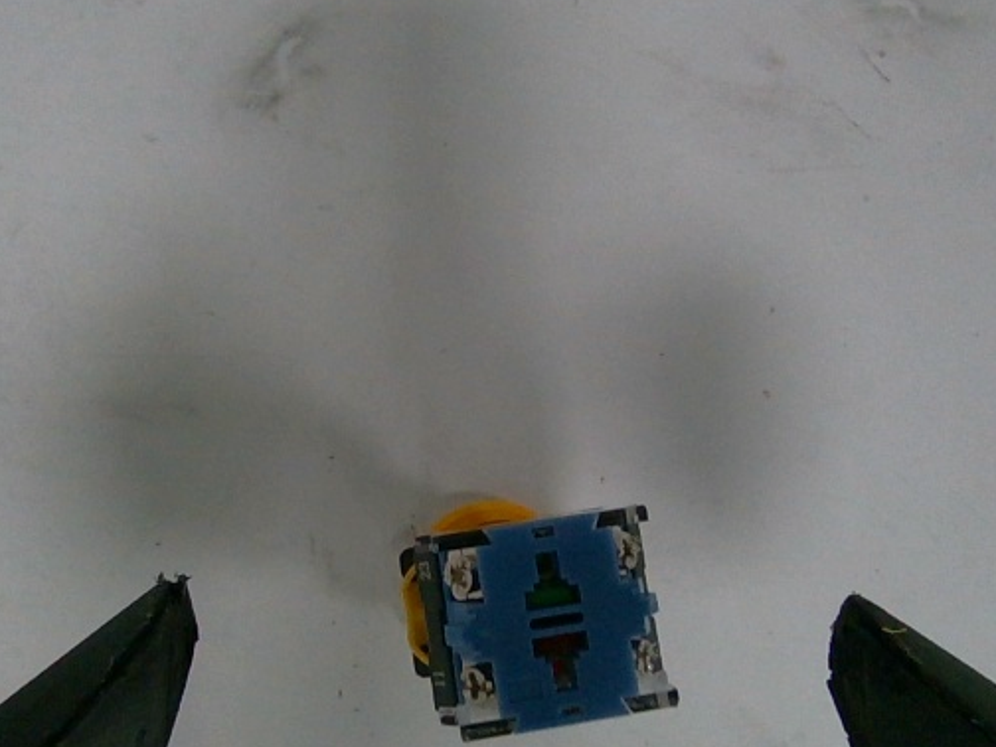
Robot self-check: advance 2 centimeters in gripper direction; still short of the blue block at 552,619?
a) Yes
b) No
b) No
